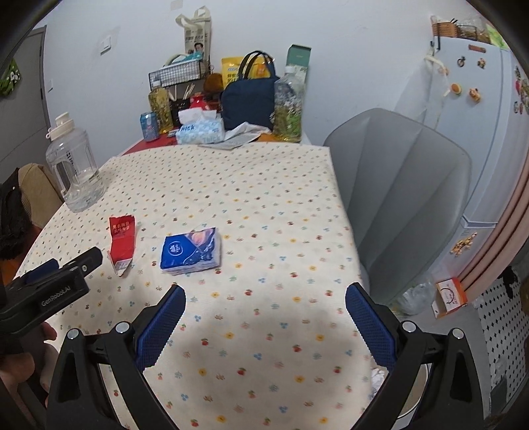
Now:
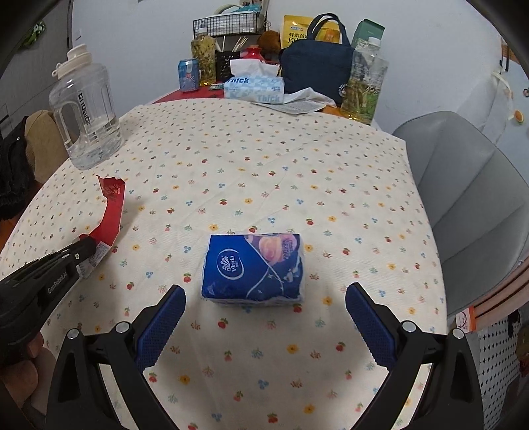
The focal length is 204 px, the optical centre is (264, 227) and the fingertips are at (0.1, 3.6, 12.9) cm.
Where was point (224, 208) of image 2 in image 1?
[175, 223]
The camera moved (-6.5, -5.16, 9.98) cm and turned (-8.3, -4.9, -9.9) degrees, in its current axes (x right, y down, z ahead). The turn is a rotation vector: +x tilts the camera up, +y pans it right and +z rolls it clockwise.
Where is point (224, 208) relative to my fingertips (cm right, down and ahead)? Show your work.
In image 1: (175, 223)
Lens distortion: small
Without the rotation = (175, 223) rotated by (8.3, 4.9, 9.9) degrees = (198, 180)
Disparity in y = 180 - 208 = -28 px
Pixels from centre = 180 - 227 = -47 px
Depth = (focal length * move down - pixels from centre * move ahead) / disparity = (204 * (-5.16) - (-47) * 9.98) / (-28) = (-1052.64 - (-469.06)) / (-28) = -583.58 / (-28) = 20.8 cm
Right of the camera = (x - centre x) * depth / focal length = (224 - 264) * 20.8 / 204 = -4.1 cm
Down from the camera = (y - centre y) * depth / focal length = (208 - 227) * 20.8 / 204 = -1.9 cm
From the fingertips = (right, down, depth) - fingertips = (-4.1, -1.9, 20.8) - (0.1, 3.6, 12.9) = (-4.2, -5.5, 7.9) cm
Would the fingertips close on that exact spot? no
